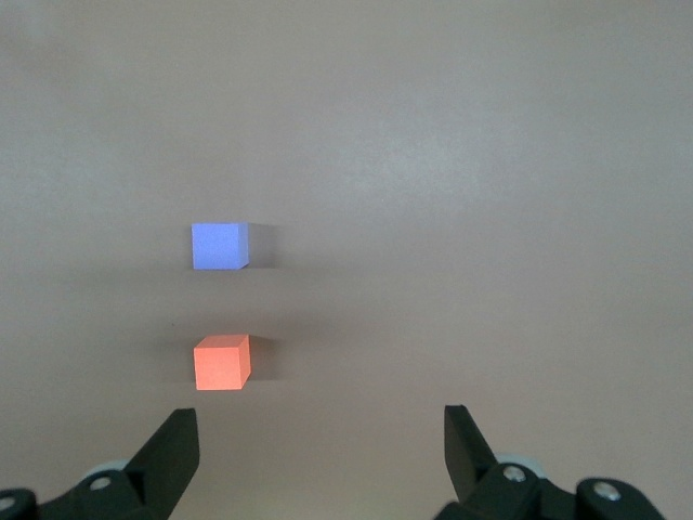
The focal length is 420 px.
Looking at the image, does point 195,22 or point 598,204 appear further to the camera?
point 598,204

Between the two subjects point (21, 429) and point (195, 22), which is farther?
point (21, 429)

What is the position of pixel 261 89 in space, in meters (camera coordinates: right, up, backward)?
(-0.120, 0.236, -0.572)

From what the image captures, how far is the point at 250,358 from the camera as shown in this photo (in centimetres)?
62.6

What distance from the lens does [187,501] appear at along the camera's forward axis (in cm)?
66.0

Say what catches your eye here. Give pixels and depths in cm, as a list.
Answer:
- purple cube [219,245]: 54.1 cm

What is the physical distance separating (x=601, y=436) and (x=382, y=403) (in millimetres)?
351

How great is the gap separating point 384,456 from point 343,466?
66mm

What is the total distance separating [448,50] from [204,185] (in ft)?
1.267

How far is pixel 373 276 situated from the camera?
612 millimetres

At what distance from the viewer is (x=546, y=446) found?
2.148 feet

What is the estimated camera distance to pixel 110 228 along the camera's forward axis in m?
0.595

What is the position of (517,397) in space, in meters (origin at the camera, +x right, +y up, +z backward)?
(0.258, -0.208, -0.642)

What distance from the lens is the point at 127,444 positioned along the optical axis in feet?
2.109

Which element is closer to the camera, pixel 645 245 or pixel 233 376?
pixel 233 376

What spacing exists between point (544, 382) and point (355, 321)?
12.06 inches

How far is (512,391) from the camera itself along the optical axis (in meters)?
0.640

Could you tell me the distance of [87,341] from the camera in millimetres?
619
